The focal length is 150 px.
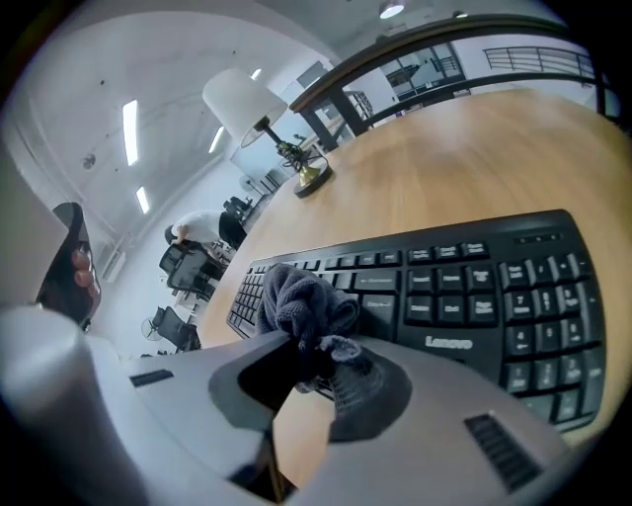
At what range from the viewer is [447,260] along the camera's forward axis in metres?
0.08

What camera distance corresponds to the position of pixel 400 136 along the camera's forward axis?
25.8cm

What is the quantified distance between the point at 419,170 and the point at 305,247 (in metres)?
0.21

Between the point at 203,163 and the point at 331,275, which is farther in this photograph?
the point at 203,163

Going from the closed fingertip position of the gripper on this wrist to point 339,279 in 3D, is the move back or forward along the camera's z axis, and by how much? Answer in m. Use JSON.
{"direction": "forward", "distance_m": 0.026}

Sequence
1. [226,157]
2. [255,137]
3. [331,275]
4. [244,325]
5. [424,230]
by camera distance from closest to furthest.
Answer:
[424,230], [331,275], [244,325], [255,137], [226,157]

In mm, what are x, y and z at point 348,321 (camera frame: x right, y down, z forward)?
(21, 42, 91)

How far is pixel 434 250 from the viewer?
9.1cm

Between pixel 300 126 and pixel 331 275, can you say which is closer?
pixel 331 275

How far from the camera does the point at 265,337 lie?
7.5 cm

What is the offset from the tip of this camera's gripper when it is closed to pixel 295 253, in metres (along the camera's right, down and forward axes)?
(-0.022, -0.057, 0.101)

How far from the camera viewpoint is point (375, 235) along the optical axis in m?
0.16

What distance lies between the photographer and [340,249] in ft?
0.51

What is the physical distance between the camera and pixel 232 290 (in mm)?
356

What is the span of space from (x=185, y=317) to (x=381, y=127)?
18.552 feet

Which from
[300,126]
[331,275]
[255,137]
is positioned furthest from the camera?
[300,126]

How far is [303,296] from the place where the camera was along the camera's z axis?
86mm

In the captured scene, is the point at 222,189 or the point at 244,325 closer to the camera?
the point at 244,325

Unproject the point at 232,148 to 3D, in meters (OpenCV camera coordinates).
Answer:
(-3.074, -3.976, 4.370)

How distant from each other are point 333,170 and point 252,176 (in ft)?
20.26

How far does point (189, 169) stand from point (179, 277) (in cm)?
511.2

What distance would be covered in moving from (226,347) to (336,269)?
0.11m

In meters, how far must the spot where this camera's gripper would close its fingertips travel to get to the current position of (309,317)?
0.03

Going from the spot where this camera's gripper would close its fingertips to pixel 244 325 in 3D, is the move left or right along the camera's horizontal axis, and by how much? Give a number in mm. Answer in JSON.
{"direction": "left", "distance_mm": 98}

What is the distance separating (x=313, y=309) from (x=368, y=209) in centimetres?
16.4

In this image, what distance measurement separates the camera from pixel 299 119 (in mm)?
3480

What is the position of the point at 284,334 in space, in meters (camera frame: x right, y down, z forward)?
(-0.018, 0.044, 0.079)
